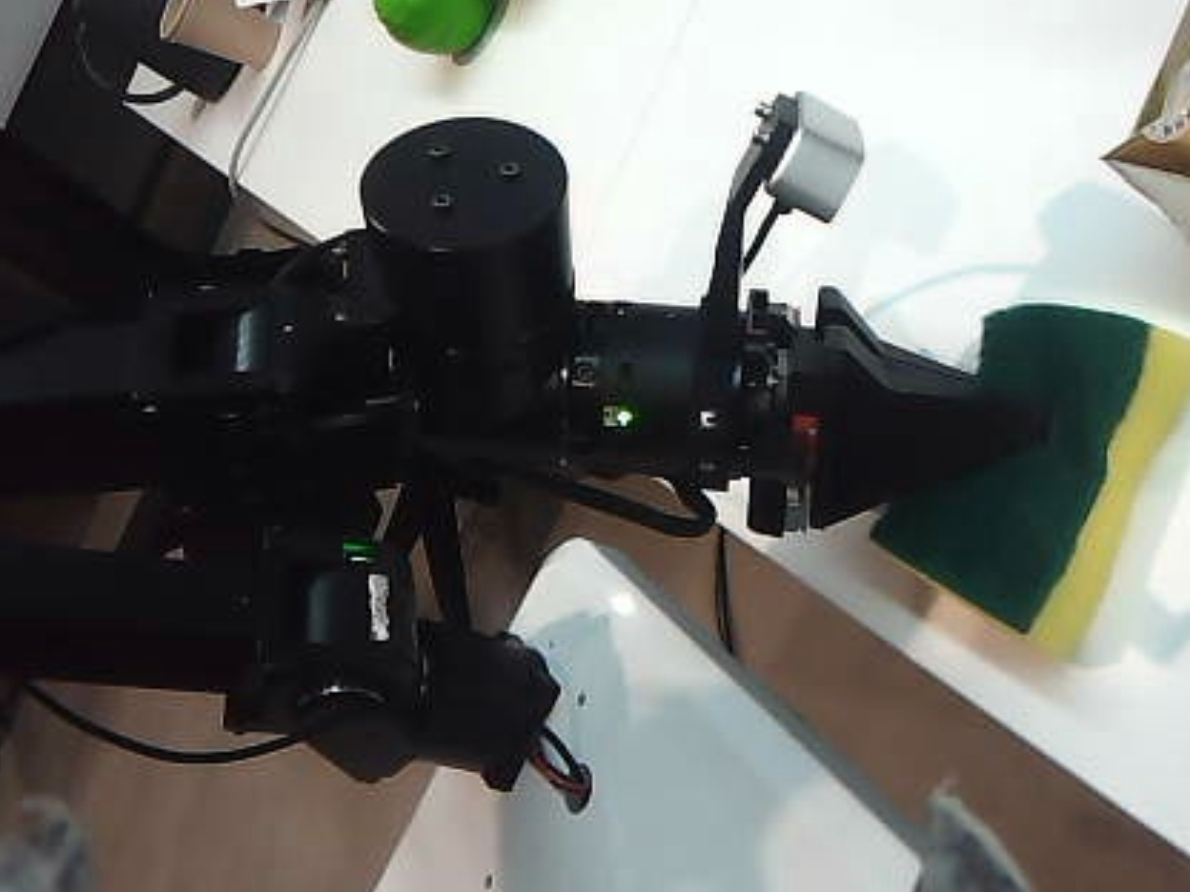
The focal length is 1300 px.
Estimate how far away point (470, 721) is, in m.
0.57
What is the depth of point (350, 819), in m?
2.31
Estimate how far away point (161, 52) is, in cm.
140.5
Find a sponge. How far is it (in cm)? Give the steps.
Location: (1022, 536)
Endpoints: (970, 601), (1113, 315)
Apparent size = √((1113 − 970)² + (601 − 315)²) = 320 px
Actual size ≈ 10.0 cm
Distance from the camera = focal length × actual size / apparent size = 1300 × 10.0 / 320 = 40.6 cm
